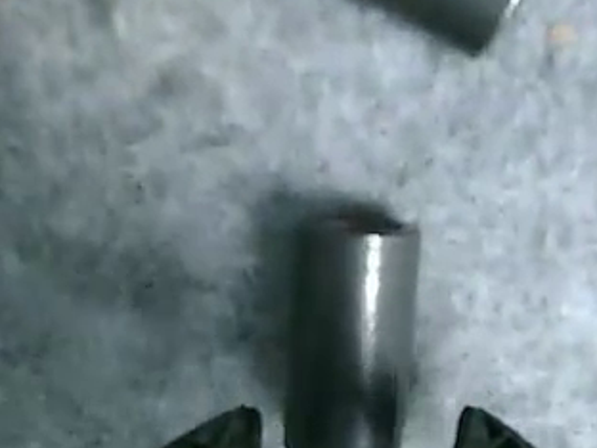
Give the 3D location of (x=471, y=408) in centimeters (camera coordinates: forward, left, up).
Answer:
(12.7, -2.6, -2.8)

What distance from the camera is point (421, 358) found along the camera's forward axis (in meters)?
0.13

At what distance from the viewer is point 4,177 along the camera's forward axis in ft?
0.44

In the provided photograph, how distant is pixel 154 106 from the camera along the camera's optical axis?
0.427ft

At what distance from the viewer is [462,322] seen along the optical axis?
0.422ft

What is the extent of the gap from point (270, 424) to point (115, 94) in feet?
0.18

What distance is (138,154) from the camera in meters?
0.13

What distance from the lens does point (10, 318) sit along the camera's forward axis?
0.14 meters

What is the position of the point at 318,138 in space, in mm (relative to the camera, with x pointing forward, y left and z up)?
(128, -3, 12)

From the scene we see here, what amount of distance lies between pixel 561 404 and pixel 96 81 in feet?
0.28

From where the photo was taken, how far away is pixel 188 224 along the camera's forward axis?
13.2 centimetres

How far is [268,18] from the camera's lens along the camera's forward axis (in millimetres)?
126

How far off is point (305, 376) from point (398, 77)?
45 millimetres

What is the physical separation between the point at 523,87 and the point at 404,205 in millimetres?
24

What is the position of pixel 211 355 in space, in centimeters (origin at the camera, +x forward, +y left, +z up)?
(13.4, 1.4, -2.1)

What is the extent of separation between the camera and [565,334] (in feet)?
0.42

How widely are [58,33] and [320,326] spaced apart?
0.191ft

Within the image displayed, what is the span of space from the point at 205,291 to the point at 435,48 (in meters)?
0.05
